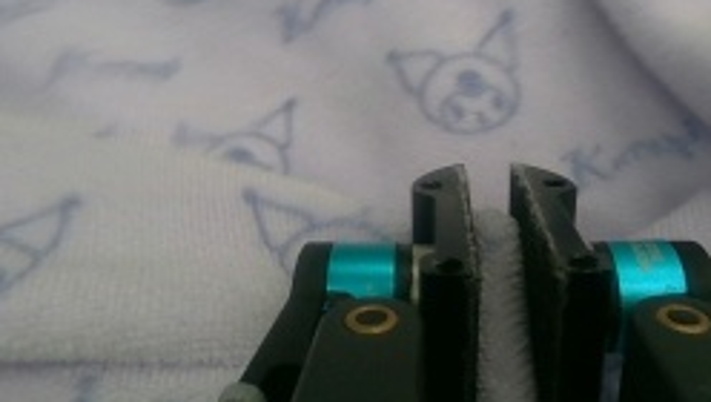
> which of the towel seen at (176, 70) and pixel (508, 216) does the camera see from farther away
A: pixel (508, 216) B: the towel seen at (176, 70)
B
> I'd like to know which is nearer the camera: pixel (333, 162) or pixel (87, 90).
A: pixel (333, 162) B: pixel (87, 90)
A
> How far off is pixel (273, 41) from whoever took this picture?
A: 6 inches B: 3 inches
A
> Is pixel (150, 133) more than 7 inches from where the picture was taken?
A: No B: Yes
A
> Which would the camera see as farther away: pixel (311, 317) or pixel (236, 81)?
A: pixel (311, 317) B: pixel (236, 81)
B
